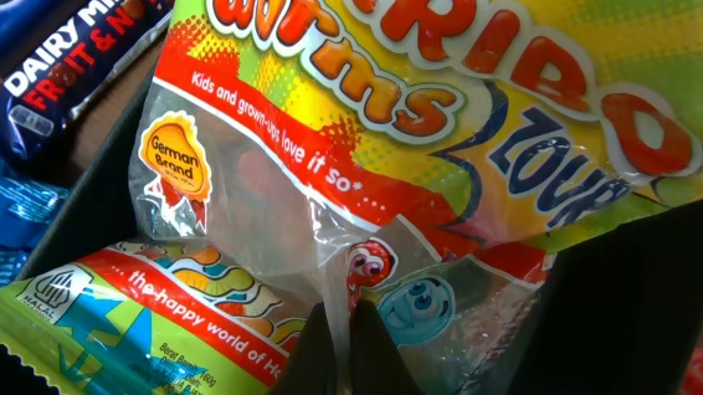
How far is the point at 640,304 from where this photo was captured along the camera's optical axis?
159 millimetres

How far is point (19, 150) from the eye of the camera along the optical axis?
166mm

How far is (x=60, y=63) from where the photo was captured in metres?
0.164

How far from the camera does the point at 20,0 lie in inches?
6.66

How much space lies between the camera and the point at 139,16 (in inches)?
6.97

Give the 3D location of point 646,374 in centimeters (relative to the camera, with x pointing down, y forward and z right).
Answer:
(6.2, 14.4, 10.3)

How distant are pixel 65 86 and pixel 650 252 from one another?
0.256 m

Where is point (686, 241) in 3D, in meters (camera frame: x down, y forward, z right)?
(0.016, 0.155, 0.126)

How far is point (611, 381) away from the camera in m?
0.154

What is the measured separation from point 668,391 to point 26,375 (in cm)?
20.0

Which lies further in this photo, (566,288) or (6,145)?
(566,288)

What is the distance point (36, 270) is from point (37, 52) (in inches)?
4.10

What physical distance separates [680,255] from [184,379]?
17.4 centimetres

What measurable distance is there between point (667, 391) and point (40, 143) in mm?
258

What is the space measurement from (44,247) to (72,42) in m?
0.100

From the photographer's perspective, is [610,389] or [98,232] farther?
[610,389]

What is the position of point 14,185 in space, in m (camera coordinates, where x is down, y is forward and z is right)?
(-0.005, 0.156, -0.136)

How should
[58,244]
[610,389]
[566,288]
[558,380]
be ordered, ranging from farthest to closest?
[566,288] > [558,380] > [610,389] > [58,244]

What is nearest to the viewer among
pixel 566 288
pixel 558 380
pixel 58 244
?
pixel 58 244

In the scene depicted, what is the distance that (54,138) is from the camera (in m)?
0.177

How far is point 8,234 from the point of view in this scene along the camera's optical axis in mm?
157

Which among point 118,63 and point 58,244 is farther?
point 118,63

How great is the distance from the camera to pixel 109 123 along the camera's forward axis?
0.629ft
